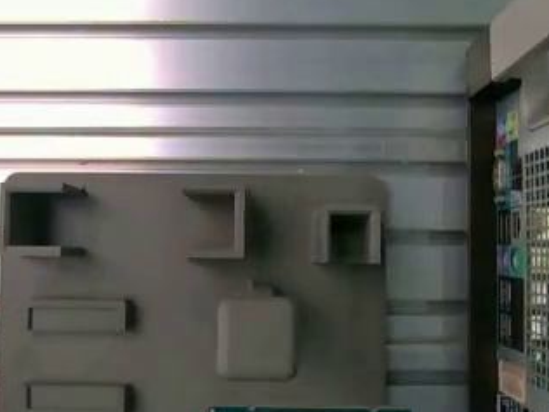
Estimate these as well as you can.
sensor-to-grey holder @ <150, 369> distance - 38 centimetres
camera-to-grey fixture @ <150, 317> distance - 39 centimetres
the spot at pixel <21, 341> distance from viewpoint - 38 centimetres
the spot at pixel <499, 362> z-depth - 37 centimetres
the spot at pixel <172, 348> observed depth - 39 centimetres
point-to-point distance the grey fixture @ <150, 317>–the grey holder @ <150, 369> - 3 centimetres
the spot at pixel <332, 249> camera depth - 38 centimetres
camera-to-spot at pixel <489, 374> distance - 37 centimetres
